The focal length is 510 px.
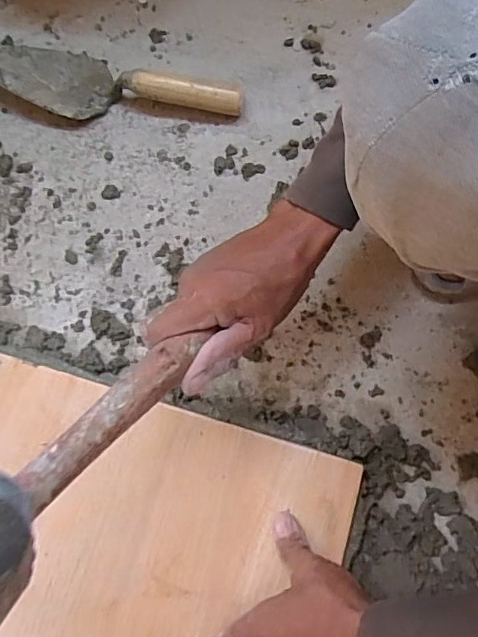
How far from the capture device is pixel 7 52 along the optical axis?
595mm

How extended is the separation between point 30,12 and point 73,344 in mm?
438

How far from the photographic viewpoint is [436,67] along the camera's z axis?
0.142m

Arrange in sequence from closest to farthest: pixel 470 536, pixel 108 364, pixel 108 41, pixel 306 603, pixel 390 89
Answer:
pixel 390 89, pixel 306 603, pixel 470 536, pixel 108 364, pixel 108 41

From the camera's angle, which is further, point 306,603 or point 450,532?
point 450,532

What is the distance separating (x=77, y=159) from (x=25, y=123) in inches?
3.30

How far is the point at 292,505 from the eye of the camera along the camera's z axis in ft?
1.594

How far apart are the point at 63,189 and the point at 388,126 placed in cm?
51.6

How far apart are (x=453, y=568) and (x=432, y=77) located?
472 mm

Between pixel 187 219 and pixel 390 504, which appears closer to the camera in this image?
pixel 390 504

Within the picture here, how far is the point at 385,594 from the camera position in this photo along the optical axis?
477 millimetres

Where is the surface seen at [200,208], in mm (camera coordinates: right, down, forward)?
(-39, -130, 574)

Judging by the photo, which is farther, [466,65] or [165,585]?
[165,585]

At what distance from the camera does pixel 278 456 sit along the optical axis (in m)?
0.496

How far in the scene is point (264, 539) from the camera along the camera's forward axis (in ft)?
1.592

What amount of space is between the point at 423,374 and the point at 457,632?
26.0 cm

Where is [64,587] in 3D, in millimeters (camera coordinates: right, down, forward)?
(-140, 219, 508)

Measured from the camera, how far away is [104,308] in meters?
0.576

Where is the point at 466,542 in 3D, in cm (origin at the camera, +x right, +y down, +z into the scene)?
(21.5, 20.1, 48.7)

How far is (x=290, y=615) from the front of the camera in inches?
16.17

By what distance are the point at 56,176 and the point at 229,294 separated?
35.7 centimetres

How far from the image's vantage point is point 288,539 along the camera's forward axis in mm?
468

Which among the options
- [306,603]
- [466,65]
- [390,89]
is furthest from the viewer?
[306,603]
